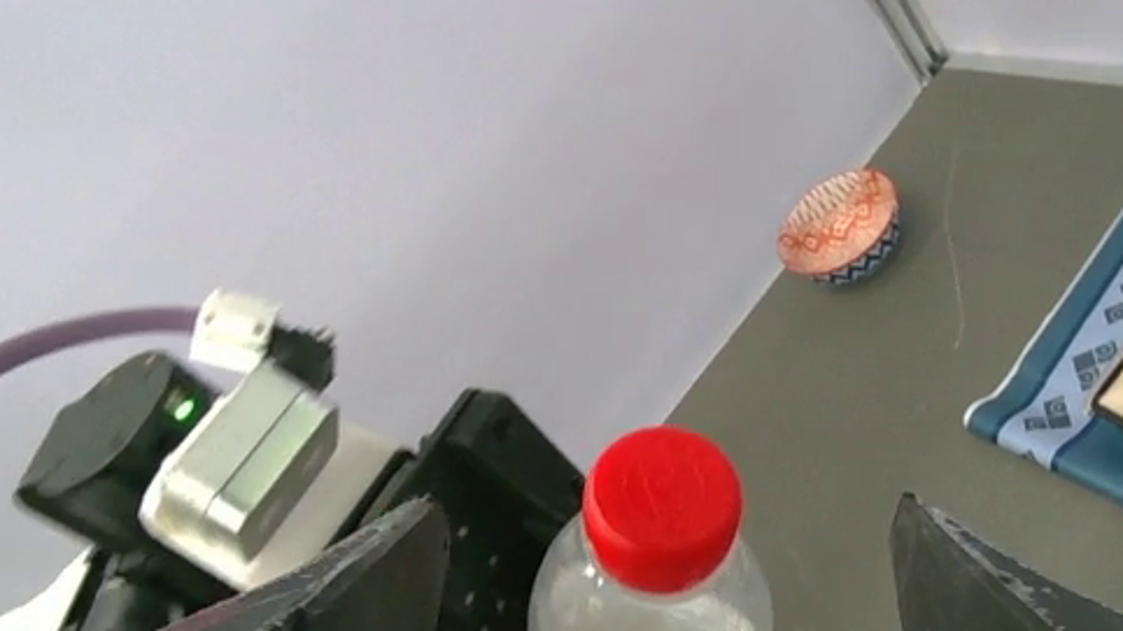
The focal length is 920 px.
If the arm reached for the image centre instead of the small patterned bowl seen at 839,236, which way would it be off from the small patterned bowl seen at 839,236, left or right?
left
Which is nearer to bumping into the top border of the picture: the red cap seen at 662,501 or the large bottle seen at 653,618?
the red cap
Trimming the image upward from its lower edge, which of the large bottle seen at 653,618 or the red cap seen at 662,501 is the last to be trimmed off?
the red cap
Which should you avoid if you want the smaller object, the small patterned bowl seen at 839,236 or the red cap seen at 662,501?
the small patterned bowl
